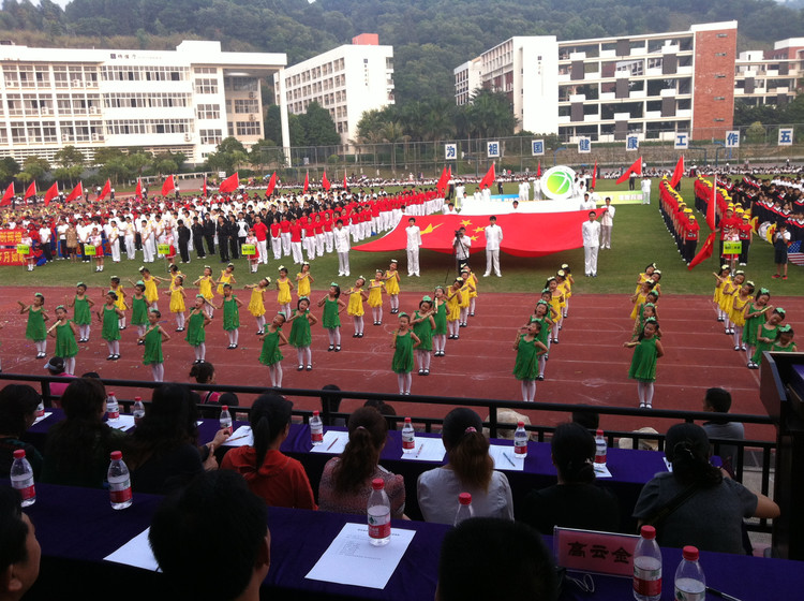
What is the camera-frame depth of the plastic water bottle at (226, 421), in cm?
552.0
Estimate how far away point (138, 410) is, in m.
5.982
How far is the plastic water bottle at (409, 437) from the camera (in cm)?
502.0
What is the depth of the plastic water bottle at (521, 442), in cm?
484.8
